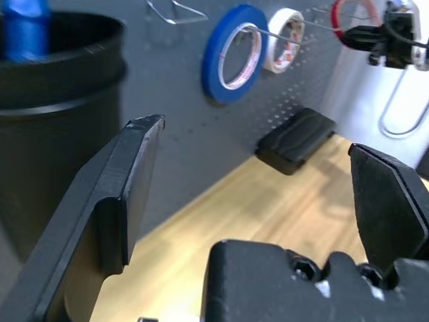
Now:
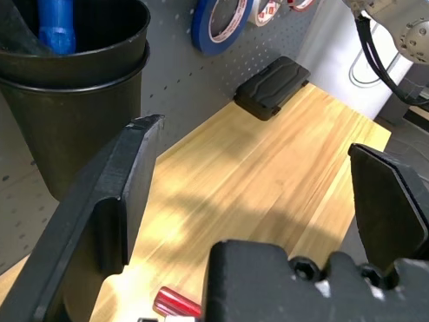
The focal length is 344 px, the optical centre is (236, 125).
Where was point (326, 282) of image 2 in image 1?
on the gripper
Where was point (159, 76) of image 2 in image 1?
[167, 125]
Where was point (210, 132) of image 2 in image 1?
[230, 189]
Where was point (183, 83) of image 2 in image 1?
[195, 134]
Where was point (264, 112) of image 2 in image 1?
[288, 166]
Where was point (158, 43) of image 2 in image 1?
[164, 88]
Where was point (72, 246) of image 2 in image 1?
on the gripper
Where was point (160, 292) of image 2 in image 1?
out of view
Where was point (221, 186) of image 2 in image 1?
hidden
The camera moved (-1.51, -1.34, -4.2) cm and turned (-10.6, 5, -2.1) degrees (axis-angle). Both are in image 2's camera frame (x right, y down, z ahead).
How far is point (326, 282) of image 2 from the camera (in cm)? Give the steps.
In image 1: it moves with the camera, so can't triangulate
Depth by eye ≈ 6.1 cm
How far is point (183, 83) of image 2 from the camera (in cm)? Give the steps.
In image 1: (195, 134)
Lens distortion: small
Corrected for the turn = (195, 134) rotated by (10.6, -5, 2.1) degrees = (164, 67)
Parallax in x = 164 − 183 = -19 px
Pixels from centre = 164 − 236 = -72 px
Depth = (focal length × move right − pixels from centre × move ahead) ÷ parallax = (344 × (-1.51) − (-72) × (-4.2)) ÷ (-19) = (-519.44 − 302.4) ÷ (-19) = -821.84 ÷ (-19) = 43.3 cm
